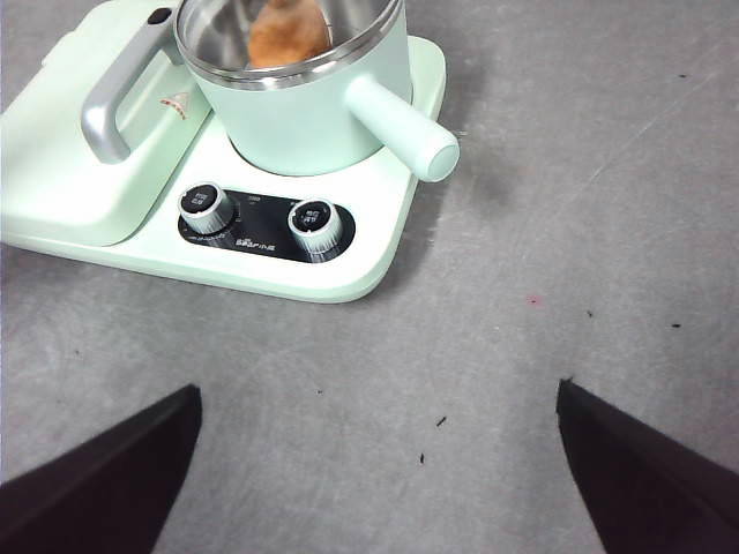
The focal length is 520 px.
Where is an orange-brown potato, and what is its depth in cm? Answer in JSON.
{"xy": [289, 34], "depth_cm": 35.3}
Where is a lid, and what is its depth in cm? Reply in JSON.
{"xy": [67, 196], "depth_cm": 36.9}
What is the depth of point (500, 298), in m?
0.37
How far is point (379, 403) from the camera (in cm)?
34.7
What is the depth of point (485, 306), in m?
0.37
